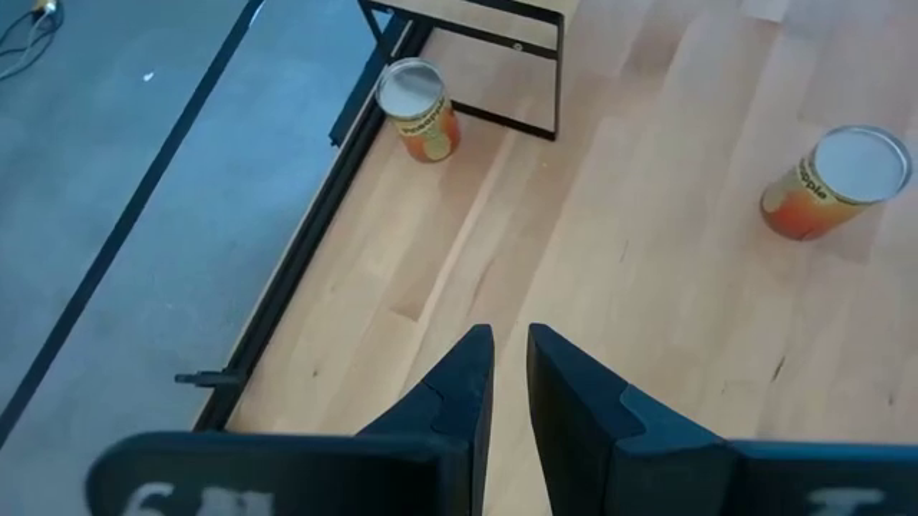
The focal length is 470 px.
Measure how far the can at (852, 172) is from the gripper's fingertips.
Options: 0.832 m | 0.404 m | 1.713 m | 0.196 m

0.404 m

